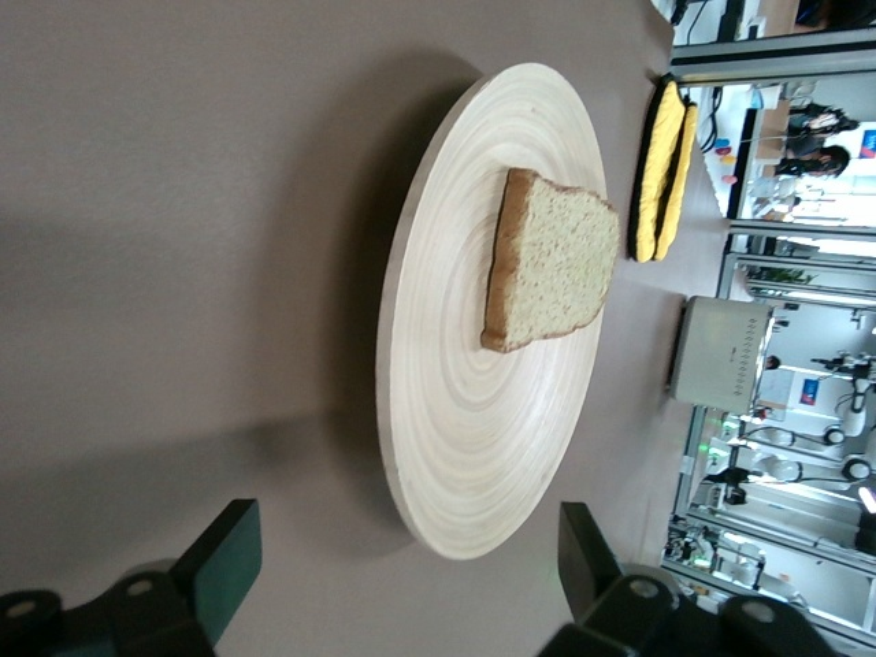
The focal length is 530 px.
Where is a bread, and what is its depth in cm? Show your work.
Pixel: (557, 233)
Opposite edges: (541, 339), (566, 187)
Size in pixels = sqrt((566 - 541)^2 + (339 - 187)^2) = 154 px
True size: about 10.8 cm
Depth = focal length * true size / size in pixels = 530 * 10.8 / 154 = 37.2 cm
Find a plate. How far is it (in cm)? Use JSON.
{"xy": [475, 420], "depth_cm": 36.3}
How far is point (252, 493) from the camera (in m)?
0.229
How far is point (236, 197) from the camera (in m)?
0.198
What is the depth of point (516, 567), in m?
0.537
